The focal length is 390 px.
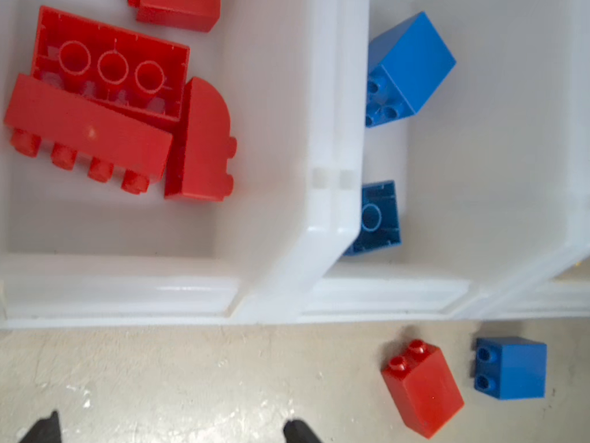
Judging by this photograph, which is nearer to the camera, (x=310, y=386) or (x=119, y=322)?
(x=119, y=322)

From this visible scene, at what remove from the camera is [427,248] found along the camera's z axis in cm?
25.0

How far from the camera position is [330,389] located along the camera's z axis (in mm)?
239

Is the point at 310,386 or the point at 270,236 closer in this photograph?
the point at 270,236

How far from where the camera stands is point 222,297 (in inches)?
6.18

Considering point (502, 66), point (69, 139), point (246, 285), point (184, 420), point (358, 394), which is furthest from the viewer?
point (358, 394)

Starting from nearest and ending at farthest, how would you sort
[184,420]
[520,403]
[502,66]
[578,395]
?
[184,420] → [502,66] → [520,403] → [578,395]

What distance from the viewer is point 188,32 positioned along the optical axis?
188 millimetres

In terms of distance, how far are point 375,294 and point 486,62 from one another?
12.1 cm

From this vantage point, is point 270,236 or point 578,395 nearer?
point 270,236

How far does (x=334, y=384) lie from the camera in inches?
9.45

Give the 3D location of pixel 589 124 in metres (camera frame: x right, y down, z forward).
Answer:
(0.115, -0.038, 0.206)

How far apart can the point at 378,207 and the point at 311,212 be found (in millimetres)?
94

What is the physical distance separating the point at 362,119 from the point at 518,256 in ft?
0.360

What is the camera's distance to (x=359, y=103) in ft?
0.472

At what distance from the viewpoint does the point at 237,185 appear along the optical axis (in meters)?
0.173

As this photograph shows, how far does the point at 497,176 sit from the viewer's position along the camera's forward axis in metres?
0.220

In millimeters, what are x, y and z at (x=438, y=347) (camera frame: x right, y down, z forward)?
(77, 68, 259)

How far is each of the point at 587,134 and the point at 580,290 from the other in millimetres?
97

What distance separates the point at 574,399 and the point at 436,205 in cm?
19.6

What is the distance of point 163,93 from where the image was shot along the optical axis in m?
0.163

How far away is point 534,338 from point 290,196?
0.257 metres

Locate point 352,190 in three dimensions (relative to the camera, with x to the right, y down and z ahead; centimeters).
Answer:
(1.7, -1.0, 14.3)
